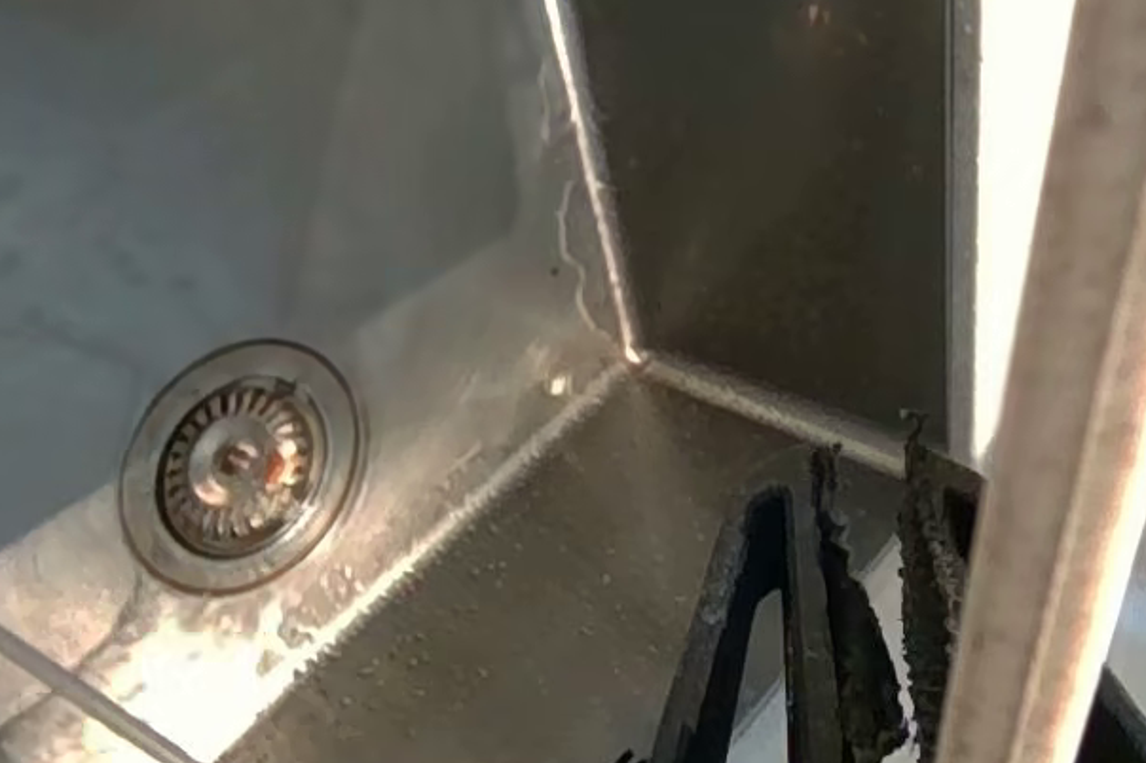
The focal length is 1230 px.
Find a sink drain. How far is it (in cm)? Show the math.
Position in the image: (240, 475)
Edge pixels: (145, 562), (334, 373)
Span in pixels = sqrt((334 - 145)^2 + (562 - 373)^2) = 267 px
Real span: about 11.3 cm
Distance from the camera = focal length * real span / span in pixels = 1230 * 11.3 / 267 = 52.1 cm
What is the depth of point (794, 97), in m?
0.541
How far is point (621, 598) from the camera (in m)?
0.613
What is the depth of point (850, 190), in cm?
56.2
